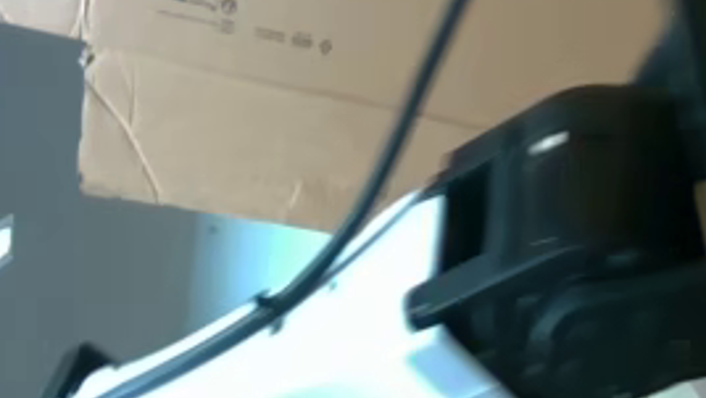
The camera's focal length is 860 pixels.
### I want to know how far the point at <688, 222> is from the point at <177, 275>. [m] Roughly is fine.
3.73 meters

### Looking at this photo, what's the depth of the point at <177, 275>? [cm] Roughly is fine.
382 centimeters

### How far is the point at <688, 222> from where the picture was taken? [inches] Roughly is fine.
8 inches

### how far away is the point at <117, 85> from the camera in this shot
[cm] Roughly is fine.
91 centimeters

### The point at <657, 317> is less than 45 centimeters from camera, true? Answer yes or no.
Yes

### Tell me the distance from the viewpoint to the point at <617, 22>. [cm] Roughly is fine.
86 centimeters

